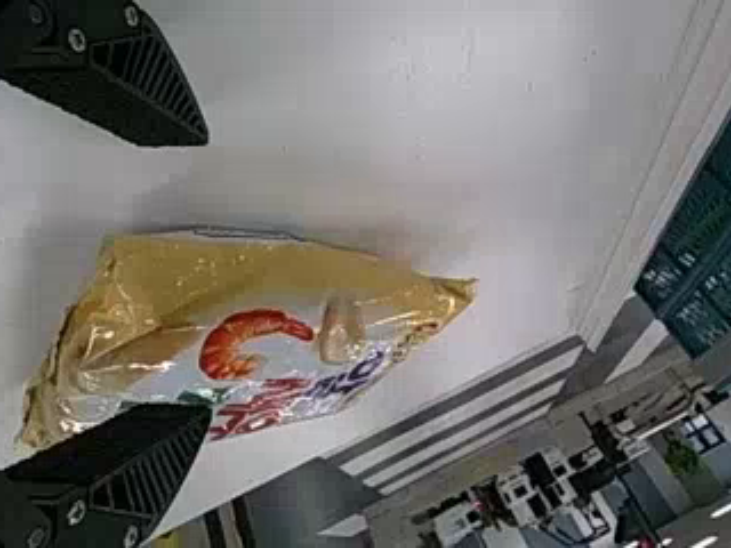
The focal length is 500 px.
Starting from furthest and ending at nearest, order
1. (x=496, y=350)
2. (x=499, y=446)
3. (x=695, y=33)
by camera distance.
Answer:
(x=499, y=446), (x=496, y=350), (x=695, y=33)

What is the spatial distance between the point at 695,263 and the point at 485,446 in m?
6.251

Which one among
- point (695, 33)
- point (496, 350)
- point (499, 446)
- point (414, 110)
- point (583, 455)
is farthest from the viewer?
point (583, 455)

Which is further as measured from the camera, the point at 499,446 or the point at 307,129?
the point at 499,446

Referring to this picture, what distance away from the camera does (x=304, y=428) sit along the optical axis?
21.36 inches

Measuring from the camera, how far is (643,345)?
5.173 metres

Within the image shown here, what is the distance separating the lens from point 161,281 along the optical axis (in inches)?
8.24

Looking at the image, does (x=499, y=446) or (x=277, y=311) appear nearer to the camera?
(x=277, y=311)

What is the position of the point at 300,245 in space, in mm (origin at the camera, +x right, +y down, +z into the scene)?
(-33, -15, 259)

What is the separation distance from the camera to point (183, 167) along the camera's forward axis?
0.714ft

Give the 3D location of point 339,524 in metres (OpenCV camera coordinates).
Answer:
(-0.329, 3.186, 6.318)

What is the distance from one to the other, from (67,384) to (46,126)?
0.337 feet

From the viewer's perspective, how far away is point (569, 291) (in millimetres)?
546

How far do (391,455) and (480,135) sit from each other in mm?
4469

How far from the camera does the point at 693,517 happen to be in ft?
37.177

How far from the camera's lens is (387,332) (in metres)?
0.293

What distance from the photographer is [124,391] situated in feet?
0.723

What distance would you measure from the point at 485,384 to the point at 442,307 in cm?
367.5

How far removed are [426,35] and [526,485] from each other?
9.279 m

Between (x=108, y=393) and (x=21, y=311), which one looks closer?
(x=108, y=393)

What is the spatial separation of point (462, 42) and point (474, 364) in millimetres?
457

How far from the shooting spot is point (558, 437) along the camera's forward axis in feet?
20.625

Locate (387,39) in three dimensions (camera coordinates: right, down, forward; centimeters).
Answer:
(0.9, -9.9, 20.8)
